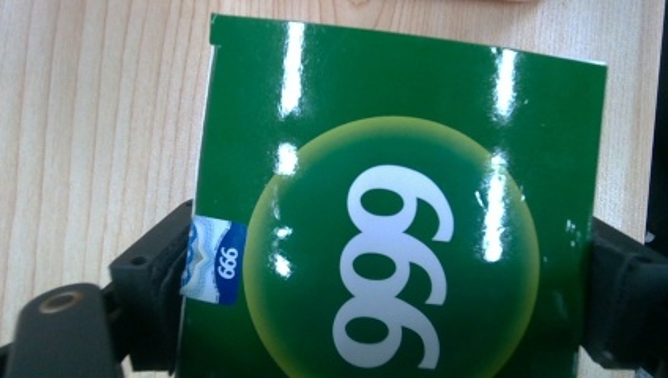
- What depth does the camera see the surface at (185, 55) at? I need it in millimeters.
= 134
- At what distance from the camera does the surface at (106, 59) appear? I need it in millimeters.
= 133
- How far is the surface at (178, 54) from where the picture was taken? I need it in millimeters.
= 134
